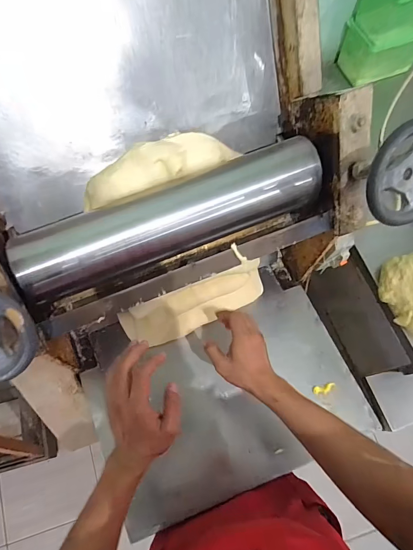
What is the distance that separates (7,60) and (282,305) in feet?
2.19

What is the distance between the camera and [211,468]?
0.72 meters

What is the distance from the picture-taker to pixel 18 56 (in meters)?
0.48

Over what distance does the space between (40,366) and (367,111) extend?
2.366 ft

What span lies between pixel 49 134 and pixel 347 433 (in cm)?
62.5

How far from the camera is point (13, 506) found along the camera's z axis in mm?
1194

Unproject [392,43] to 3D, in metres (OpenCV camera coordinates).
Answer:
(0.463, -0.567, 0.931)

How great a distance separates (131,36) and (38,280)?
1.277 feet

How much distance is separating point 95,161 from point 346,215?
42.5cm

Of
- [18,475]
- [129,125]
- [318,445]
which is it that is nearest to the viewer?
[318,445]

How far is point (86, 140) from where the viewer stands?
1.781ft

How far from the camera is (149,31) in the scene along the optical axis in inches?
20.86

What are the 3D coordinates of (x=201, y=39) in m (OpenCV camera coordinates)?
(-0.012, -0.359, 0.558)

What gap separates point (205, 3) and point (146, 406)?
0.60 metres

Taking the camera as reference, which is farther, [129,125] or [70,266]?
[129,125]

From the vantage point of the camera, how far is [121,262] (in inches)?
19.13

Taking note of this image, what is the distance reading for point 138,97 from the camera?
54.9 centimetres

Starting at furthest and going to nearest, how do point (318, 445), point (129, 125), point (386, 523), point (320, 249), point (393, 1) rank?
point (393, 1) > point (320, 249) > point (129, 125) > point (318, 445) > point (386, 523)

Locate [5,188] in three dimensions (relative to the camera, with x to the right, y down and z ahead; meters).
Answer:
(-0.325, -0.132, 0.515)

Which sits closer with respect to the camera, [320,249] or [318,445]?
[318,445]

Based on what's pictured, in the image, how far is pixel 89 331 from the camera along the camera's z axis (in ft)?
2.37

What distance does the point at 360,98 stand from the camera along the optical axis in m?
0.49

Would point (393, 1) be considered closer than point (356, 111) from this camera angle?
No
